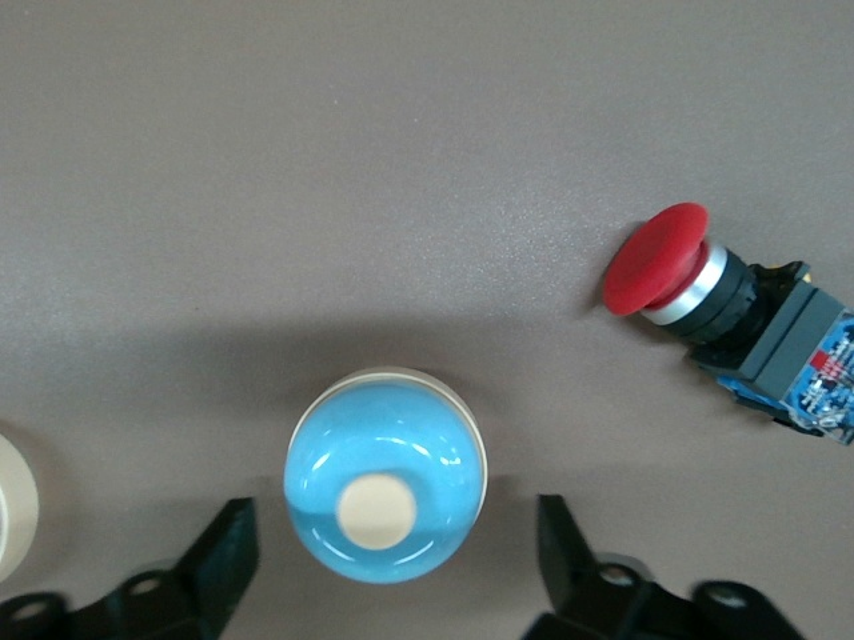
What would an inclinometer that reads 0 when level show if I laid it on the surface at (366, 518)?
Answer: 3 deg
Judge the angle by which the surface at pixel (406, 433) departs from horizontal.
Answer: 41 deg
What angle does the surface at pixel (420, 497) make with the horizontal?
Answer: 12 deg
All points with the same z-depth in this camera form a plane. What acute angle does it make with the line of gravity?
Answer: 88 deg
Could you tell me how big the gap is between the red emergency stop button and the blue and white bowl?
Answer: 0.050 m
